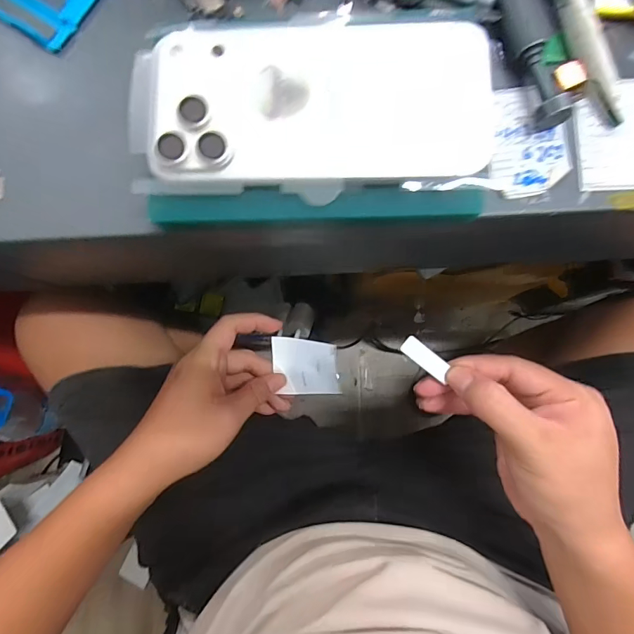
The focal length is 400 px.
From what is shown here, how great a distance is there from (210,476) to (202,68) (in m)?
0.36

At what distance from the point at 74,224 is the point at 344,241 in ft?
1.60

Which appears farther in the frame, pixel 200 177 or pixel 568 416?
pixel 568 416

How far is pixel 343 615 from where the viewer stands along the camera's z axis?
0.27 metres

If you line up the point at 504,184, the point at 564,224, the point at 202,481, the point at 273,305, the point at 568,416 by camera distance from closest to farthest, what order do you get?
the point at 504,184
the point at 568,416
the point at 202,481
the point at 564,224
the point at 273,305

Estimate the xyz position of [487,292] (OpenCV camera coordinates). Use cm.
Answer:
(37.9, -5.4, 89.4)

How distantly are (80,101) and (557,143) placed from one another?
0.26 metres

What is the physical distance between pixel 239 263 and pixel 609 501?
0.57 m

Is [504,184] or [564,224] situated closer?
[504,184]

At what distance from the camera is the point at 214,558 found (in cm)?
37.5

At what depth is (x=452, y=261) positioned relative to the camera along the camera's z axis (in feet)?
2.19

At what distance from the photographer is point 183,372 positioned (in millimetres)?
317

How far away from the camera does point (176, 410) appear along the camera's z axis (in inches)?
12.15

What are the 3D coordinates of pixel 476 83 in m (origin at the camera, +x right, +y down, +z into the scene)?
(0.075, -0.110, 0.189)

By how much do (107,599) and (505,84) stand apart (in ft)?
3.77

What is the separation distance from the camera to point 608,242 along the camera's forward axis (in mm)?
531

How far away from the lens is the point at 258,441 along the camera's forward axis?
466 mm

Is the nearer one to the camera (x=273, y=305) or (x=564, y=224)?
(x=564, y=224)

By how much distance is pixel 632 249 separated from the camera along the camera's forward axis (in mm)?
511

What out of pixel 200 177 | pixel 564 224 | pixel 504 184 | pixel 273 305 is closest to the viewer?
pixel 200 177

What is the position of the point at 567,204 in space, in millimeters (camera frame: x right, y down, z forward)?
(129, -58, 208)

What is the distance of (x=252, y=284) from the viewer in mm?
697

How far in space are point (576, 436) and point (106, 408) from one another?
43.2 centimetres
